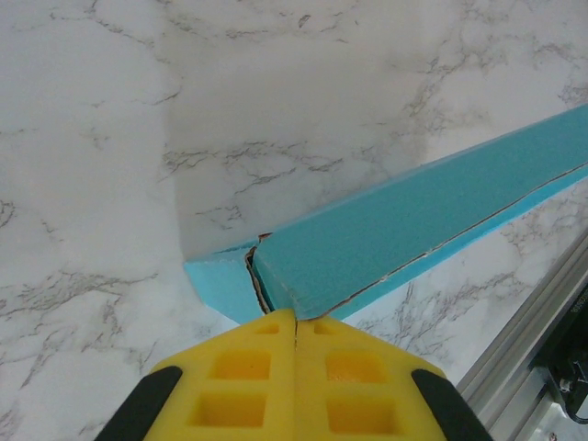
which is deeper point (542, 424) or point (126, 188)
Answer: point (542, 424)
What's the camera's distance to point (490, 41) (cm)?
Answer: around 35.7 centimeters
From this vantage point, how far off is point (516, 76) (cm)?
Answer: around 37.0 centimeters
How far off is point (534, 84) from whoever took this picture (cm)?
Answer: around 38.2 centimeters
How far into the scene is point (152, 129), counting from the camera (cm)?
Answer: around 21.1 centimeters
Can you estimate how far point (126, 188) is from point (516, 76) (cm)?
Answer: around 39.0 centimeters
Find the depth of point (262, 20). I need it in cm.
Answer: around 24.9 centimeters
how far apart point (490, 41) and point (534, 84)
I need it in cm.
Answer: around 7.5 centimeters
